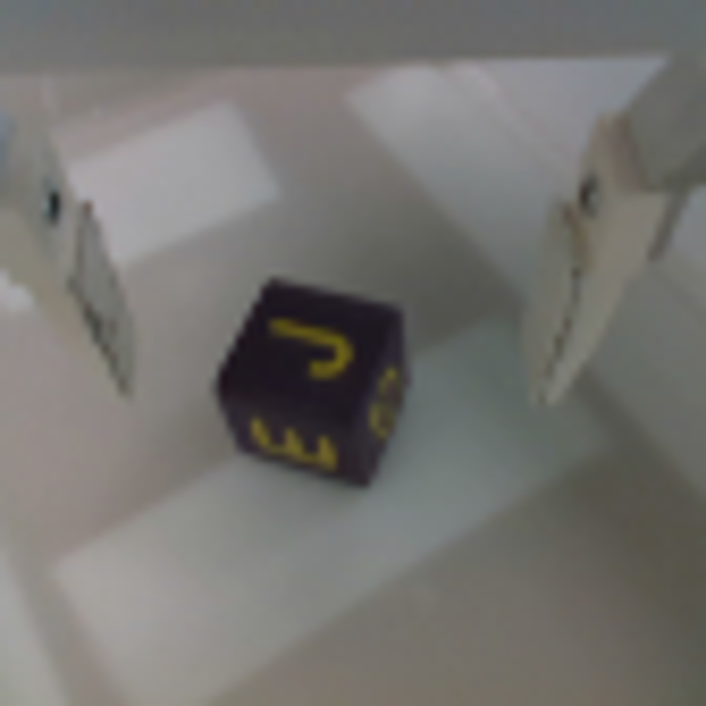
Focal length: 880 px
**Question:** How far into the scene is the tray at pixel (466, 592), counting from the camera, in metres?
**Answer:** I'd say 0.218 m.

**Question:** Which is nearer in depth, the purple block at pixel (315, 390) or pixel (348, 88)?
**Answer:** The purple block at pixel (315, 390) is closer.

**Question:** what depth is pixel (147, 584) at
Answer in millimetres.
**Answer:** Depth: 220 mm.

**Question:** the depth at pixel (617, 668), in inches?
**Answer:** It's about 8.2 in away.

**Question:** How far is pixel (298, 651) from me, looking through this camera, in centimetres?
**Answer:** Pixel (298, 651) sits about 21.1 cm away.

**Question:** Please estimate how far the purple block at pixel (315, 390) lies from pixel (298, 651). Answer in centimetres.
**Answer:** They're about 6.2 cm apart.

